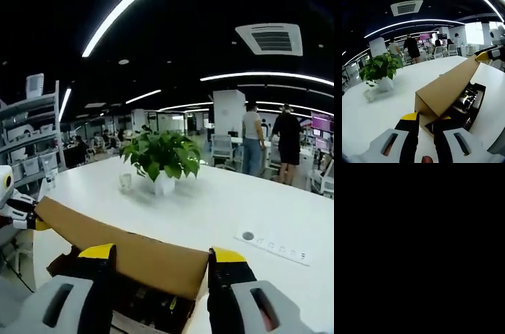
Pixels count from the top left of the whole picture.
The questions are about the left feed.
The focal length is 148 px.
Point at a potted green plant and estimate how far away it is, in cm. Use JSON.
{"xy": [161, 149], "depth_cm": 58.9}
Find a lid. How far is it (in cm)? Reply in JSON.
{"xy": [133, 254], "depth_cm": 10.7}
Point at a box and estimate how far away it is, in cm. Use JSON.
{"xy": [63, 263], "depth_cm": 23.8}
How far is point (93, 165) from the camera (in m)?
1.46
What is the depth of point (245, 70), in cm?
250.5
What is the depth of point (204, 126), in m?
5.47
